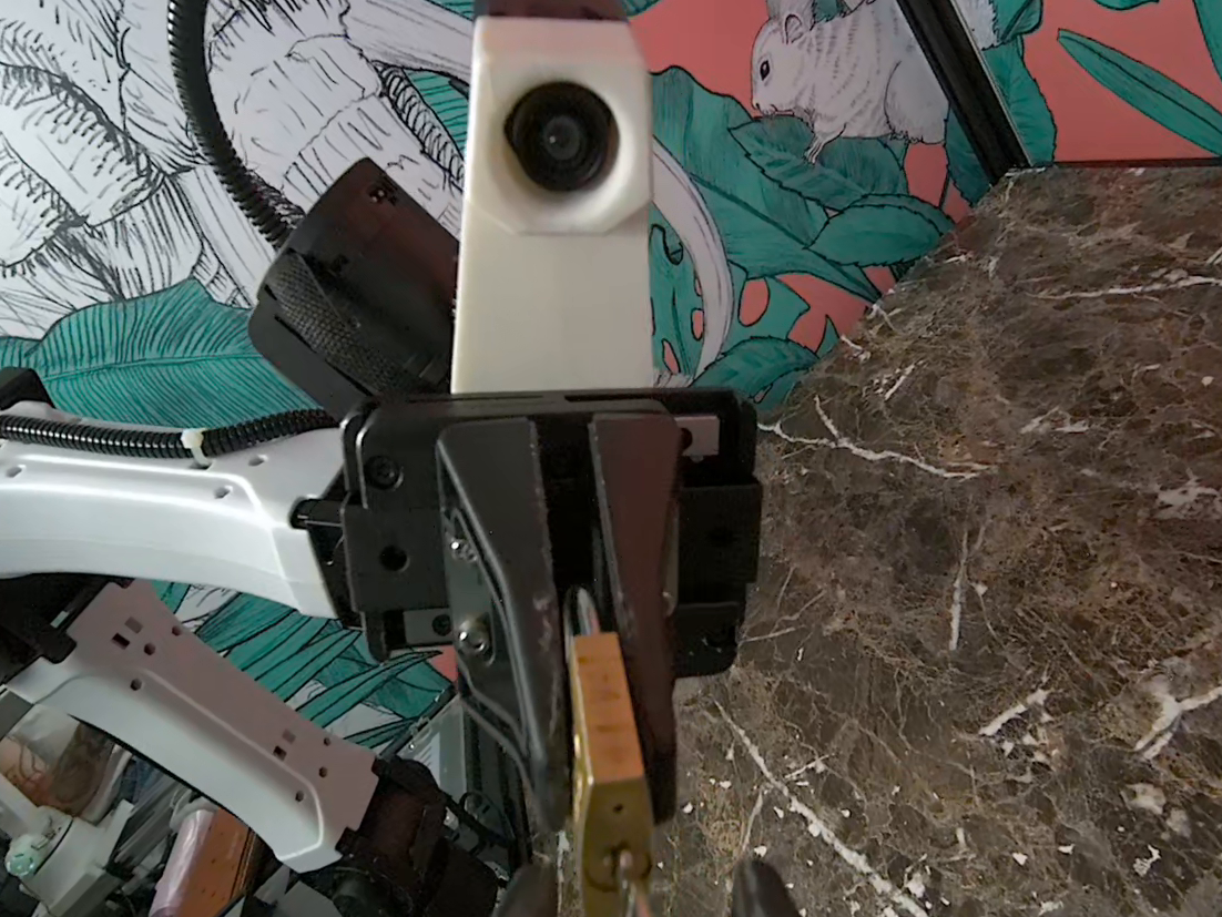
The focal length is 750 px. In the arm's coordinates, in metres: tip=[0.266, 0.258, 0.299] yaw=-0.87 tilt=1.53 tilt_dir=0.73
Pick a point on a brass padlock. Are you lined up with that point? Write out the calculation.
Brass padlock: at (609, 742)
Where the gripper would land, going straight down: below the picture
Gap right in the picture ≈ 0.004 m
Gap up in the picture ≈ 0.015 m
Picture right, in the arm's axes = (cos(yaw), sin(yaw)) = (cos(-0.87), sin(-0.87)) = (0.645, -0.764)
Picture up, in the arm's axes = (-sin(yaw), cos(yaw)) = (0.764, 0.645)
Move = gap right × picture right + gap up × picture up = 0.004 × (0.645, -0.764) + 0.015 × (0.764, 0.645) = (0.014, 0.007) m
Target = tip + move = (0.266, 0.258) + (0.014, 0.007) = (0.280, 0.265) m
Length of the move = √(0.014² + 0.007²) = 0.016 m
Lined up (within 0.02 m)? 0.016 < 0.02, so yes
